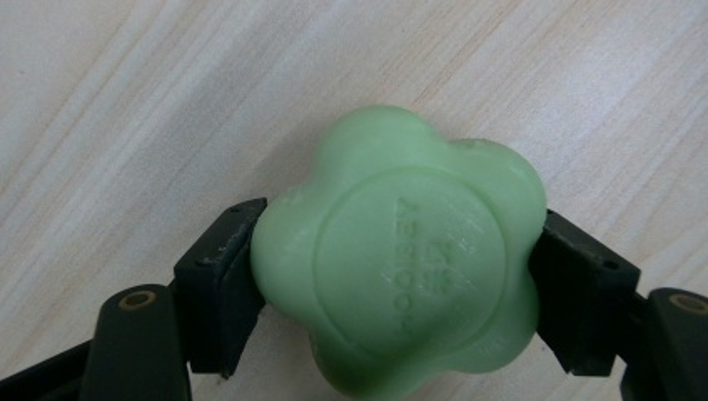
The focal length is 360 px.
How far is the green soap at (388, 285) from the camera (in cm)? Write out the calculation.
Actual size ≈ 5.9 cm
Endpoints: (320, 370), (502, 146)
Apparent size = √((502 − 320)² + (370 − 146)²) = 289 px
Depth = focal length × actual size ÷ apparent size = 360 × 5.9 ÷ 289 = 7.3 cm
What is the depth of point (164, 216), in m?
0.104
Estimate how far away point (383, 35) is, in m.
0.102
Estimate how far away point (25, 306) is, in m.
0.105
